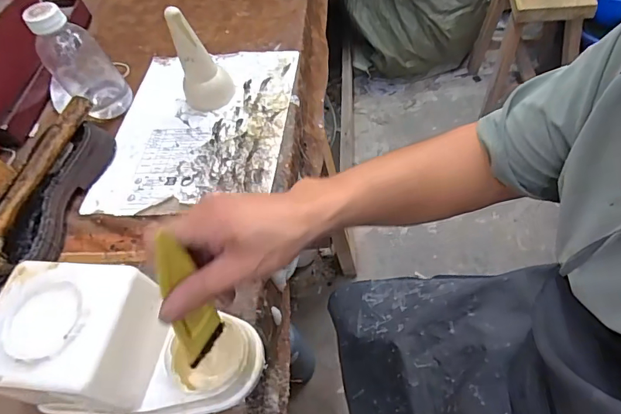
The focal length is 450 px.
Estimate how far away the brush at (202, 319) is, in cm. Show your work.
Edges: (158, 234), (210, 350)
True size across the line of sight ≈ 9.2 cm
Size in pixels = √((210 - 158)² + (350 - 234)²) = 127 px
Distance from the camera = focal length × true size / size in pixels = 450 × 9.2 / 127 = 32.6 cm
